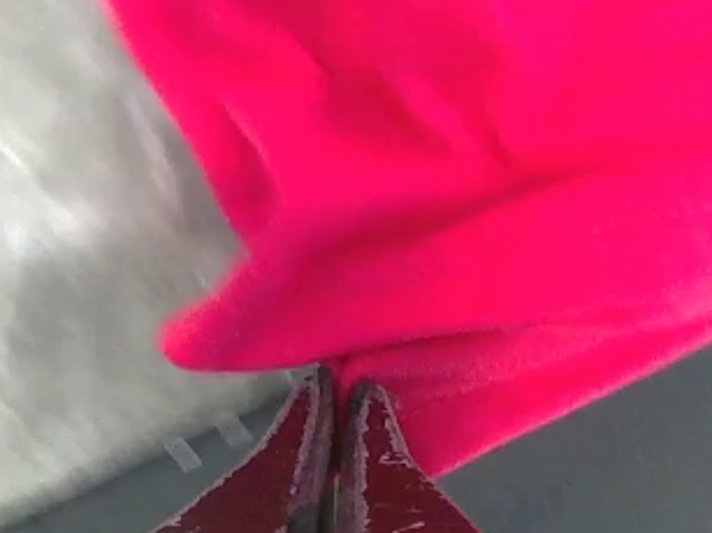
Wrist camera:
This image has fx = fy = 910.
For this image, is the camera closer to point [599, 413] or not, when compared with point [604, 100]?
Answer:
no
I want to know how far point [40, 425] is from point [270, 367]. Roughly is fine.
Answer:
0.05 m
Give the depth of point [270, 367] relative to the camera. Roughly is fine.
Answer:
0.15 m
